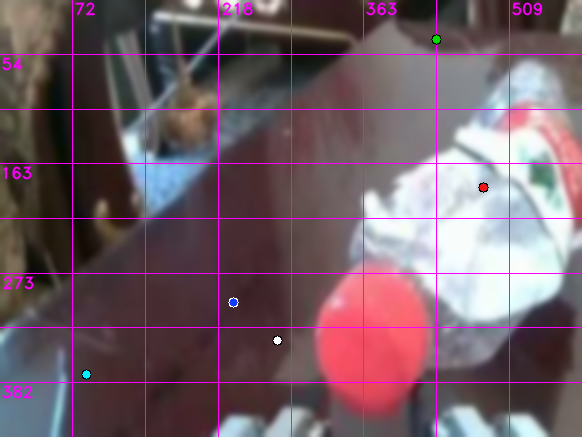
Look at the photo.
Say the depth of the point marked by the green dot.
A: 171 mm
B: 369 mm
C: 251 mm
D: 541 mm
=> D: 541 mm
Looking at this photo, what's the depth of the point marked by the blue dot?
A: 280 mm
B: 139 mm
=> A: 280 mm
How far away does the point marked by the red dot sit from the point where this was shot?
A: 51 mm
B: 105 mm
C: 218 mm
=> C: 218 mm
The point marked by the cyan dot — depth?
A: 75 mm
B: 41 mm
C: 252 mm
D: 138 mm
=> C: 252 mm
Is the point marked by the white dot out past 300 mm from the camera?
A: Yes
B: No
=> B: No
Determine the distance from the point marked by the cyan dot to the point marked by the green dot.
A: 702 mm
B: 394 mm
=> B: 394 mm
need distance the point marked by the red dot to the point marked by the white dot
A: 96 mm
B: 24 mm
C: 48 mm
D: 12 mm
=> A: 96 mm
